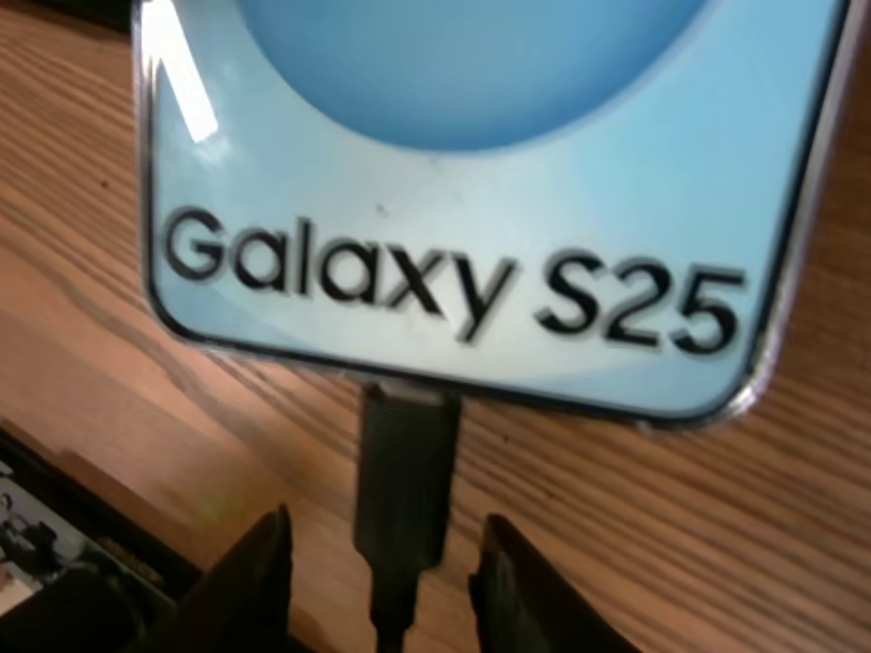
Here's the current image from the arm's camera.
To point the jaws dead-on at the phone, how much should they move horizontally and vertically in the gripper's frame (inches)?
Right: 0.4 inches, up: 2.3 inches
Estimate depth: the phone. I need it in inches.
~2.4 inches
